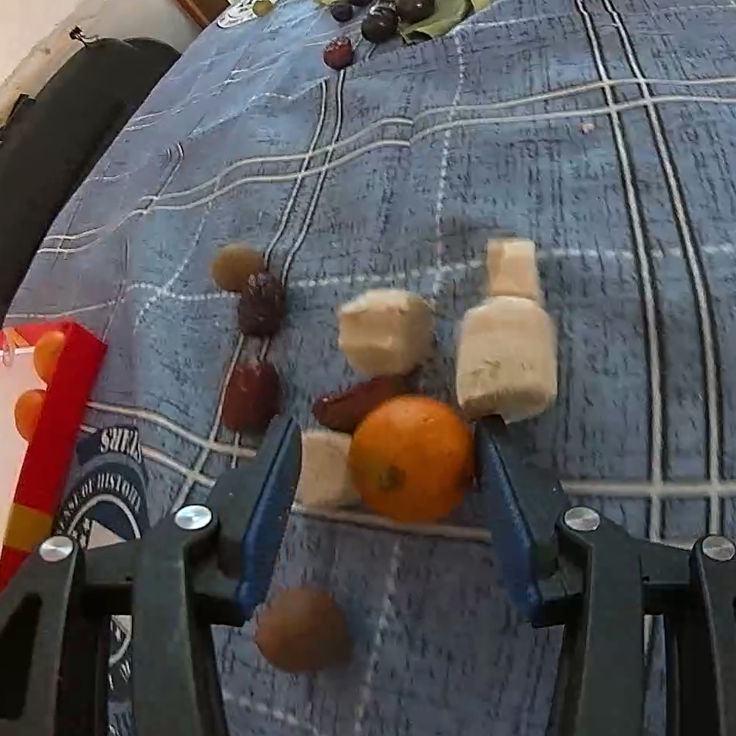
To reach the brown round fruit near (x=302, y=625), the big orange near (x=413, y=450) would have to move horizontally in the image, toward the left.
For the pale chunk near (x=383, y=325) versus the brown round fruit near (x=302, y=625) in the camera frame, the vertical direction is up.
Given the location of the pale chunk near (x=383, y=325), the move that brings the big orange near (x=413, y=450) there in camera terms is 0.7 cm to the left, 2.8 cm up and 2.8 cm forward.
